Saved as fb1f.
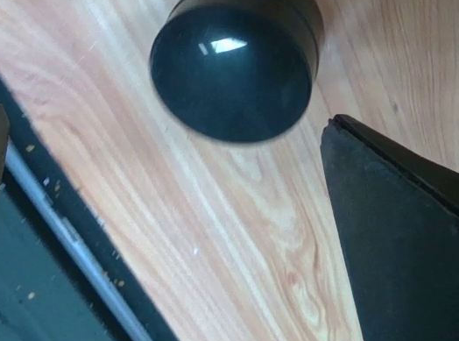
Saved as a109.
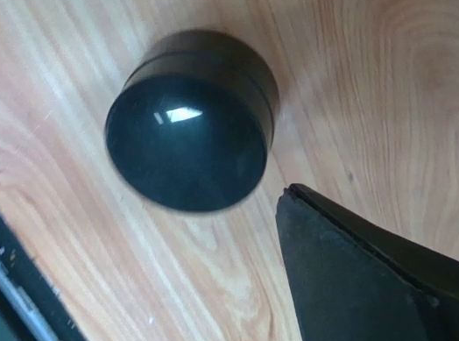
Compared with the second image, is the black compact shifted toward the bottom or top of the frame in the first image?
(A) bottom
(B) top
(B) top
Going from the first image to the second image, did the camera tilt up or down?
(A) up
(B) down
(A) up
